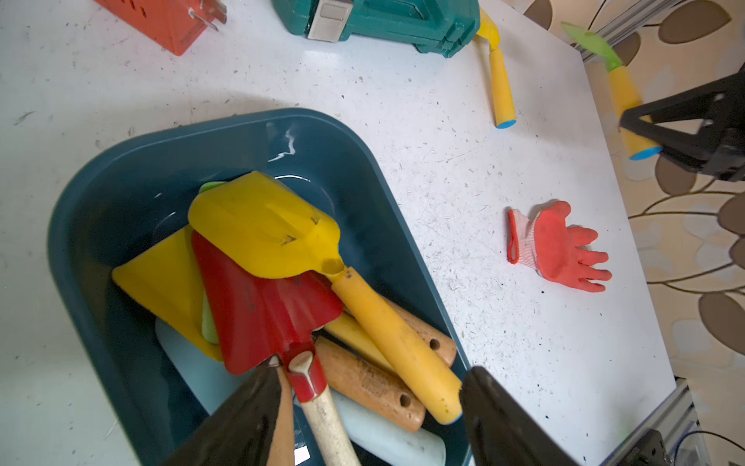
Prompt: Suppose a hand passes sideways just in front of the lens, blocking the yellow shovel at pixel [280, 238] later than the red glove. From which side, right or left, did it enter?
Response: right

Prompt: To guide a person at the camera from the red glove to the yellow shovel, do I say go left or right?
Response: left

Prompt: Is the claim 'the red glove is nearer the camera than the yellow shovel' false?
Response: yes

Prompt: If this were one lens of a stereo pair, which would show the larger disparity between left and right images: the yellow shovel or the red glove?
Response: the yellow shovel

